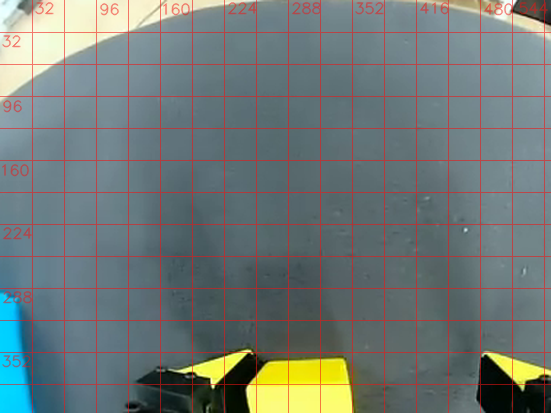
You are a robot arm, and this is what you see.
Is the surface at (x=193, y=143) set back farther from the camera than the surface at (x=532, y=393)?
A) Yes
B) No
A) Yes
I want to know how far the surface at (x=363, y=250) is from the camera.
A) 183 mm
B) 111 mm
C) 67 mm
B) 111 mm
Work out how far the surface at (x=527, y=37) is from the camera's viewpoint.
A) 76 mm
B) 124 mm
B) 124 mm
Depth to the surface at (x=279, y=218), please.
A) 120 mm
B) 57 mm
A) 120 mm
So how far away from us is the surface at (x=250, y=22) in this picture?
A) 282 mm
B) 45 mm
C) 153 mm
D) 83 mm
C) 153 mm
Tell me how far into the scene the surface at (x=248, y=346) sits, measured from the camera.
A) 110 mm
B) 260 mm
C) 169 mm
A) 110 mm
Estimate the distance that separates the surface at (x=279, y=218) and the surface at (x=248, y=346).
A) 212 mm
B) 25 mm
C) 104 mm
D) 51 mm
D) 51 mm
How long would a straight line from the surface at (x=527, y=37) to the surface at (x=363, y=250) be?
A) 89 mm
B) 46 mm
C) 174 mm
C) 174 mm
